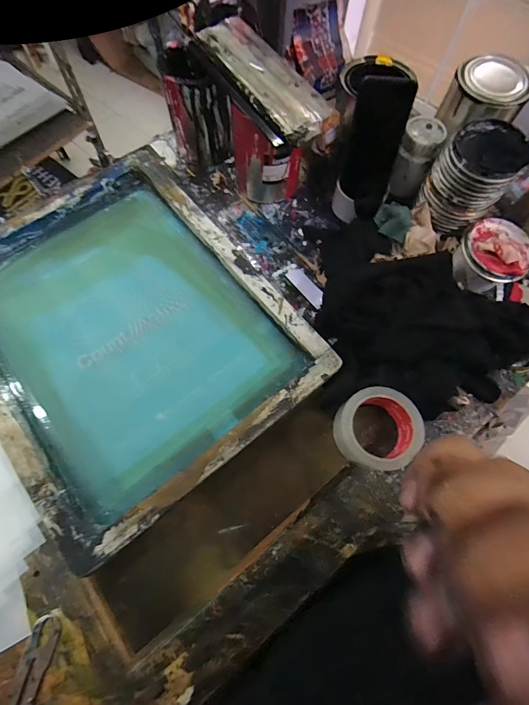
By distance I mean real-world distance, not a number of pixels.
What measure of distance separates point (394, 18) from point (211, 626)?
96.79 inches

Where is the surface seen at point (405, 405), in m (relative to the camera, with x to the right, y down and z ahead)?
(0.179, 0.067, 0.421)

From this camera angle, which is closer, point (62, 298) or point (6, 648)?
point (6, 648)

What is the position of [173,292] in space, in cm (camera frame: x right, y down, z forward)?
(-14.6, -9.5, 53.1)

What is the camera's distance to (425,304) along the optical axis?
1.554 feet

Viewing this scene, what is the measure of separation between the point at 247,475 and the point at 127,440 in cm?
31.0

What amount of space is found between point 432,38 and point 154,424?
2.240 meters

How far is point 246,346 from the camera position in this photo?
50.0 cm

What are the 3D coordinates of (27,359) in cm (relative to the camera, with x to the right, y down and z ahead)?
(-33.7, 1.0, 47.2)

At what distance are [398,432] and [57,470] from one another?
455mm

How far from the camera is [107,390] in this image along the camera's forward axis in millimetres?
474

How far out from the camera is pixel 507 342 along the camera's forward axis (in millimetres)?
493

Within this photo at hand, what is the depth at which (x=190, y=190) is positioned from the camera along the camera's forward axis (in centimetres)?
60.3

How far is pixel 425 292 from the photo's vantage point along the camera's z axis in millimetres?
473

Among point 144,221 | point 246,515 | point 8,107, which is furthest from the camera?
point 8,107

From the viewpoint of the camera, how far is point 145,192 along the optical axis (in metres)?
0.587

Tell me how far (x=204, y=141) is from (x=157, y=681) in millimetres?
757

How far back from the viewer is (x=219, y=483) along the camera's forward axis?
66.1 cm

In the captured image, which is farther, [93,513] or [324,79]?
[324,79]

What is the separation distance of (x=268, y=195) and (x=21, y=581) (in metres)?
0.637

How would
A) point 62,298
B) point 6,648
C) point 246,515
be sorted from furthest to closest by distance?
1. point 246,515
2. point 62,298
3. point 6,648

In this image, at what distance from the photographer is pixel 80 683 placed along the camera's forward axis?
0.361 meters

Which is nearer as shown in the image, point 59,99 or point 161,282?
point 161,282
